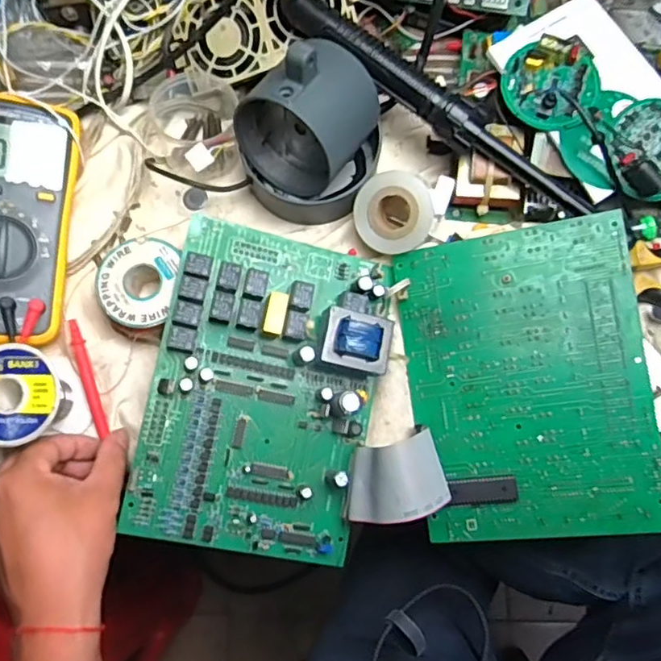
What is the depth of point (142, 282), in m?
0.427
